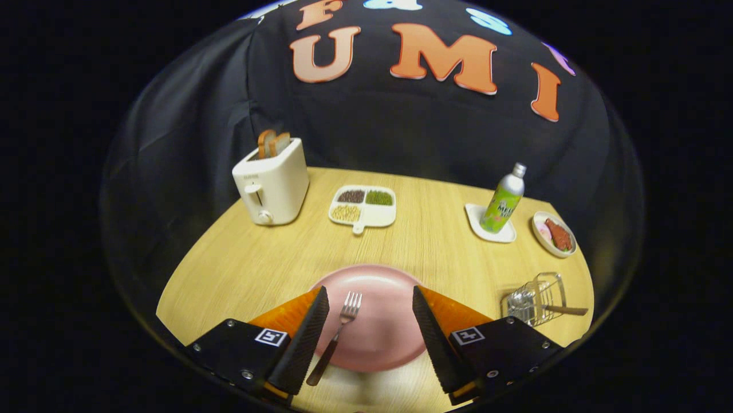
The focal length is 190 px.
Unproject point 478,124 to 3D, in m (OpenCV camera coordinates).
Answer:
(0.359, -0.344, 0.484)

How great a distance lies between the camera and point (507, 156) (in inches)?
20.67

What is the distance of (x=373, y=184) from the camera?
23.41 inches

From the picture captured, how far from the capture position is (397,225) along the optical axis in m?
0.43

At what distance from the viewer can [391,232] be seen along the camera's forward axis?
16.37 inches

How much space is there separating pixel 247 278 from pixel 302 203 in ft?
0.92

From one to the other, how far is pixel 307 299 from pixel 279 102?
0.85 m

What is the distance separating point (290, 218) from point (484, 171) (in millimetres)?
675

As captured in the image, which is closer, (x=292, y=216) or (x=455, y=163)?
(x=292, y=216)

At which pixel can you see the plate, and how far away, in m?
(378,287), 0.291 m

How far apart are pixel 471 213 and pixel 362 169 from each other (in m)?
0.49

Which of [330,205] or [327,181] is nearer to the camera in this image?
[330,205]

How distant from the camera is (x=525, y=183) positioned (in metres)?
0.57

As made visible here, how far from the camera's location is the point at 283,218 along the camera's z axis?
0.40m

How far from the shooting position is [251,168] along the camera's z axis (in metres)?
0.30

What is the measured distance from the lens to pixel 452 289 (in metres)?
0.29

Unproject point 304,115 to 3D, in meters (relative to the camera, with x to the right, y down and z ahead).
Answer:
(-0.274, -0.463, 0.637)

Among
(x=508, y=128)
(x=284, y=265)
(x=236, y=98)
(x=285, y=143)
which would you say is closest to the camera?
(x=284, y=265)

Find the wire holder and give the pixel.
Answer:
(535, 298)
